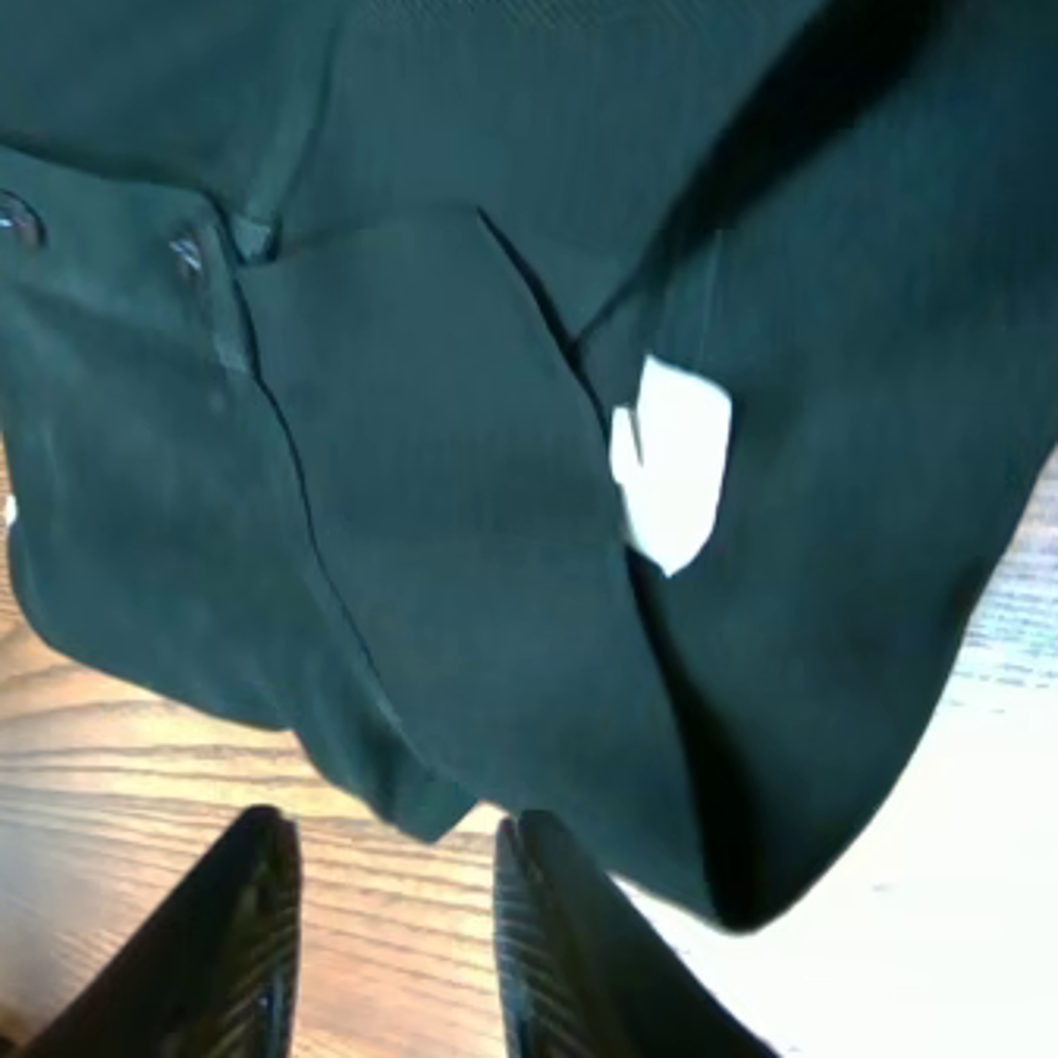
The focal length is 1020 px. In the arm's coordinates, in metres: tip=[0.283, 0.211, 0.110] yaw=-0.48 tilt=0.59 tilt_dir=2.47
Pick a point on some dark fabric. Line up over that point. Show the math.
Dark fabric: pixel (378, 174)
Going straight down, the gripper lands at: (698, 560)
Error right in the picture: about -0.059 m
Error up in the picture: about 0.059 m
Picture right, in the arm's axes = (cos(yaw), sin(yaw)) = (cos(-0.48), sin(-0.48)) = (0.887, -0.462)
Picture up, in the arm's axes = (-sin(yaw), cos(yaw)) = (0.462, 0.887)
Move = error right * picture right + error up * picture up = -0.059 * (0.887, -0.462) + 0.059 * (0.462, 0.887) = (-0.025, 0.080) m
New position = tip + move = (0.283, 0.211) + (-0.025, 0.080) = (0.258, 0.291) m
Distance to move = sqrt((-0.025)^2 + 0.080^2) = 0.084 m
Already lined up (within 0.02 m)? 0.084 >= 0.02, so no
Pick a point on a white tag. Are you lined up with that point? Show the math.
White tag: pixel (670, 431)
Going straight down, the gripper lands at: (698, 560)
Error right in the picture: about -0.007 m
Error up in the picture: about 0.020 m
Picture right, in the arm's axes = (cos(yaw), sin(yaw)) = (cos(-0.48), sin(-0.48)) = (0.887, -0.462)
Picture up, in the arm's axes = (-sin(yaw), cos(yaw)) = (0.462, 0.887)
Move = error right * picture right + error up * picture up = -0.007 * (0.887, -0.462) + 0.020 * (0.462, 0.887) = (0.003, 0.021) m
New position = tip + move = (0.283, 0.211) + (0.003, 0.021) = (0.286, 0.232) m
Distance to move = sqrt(0.003^2 + 0.021^2) = 0.021 m
Lined up (within 0.02 m)? 0.021 >= 0.02, so no
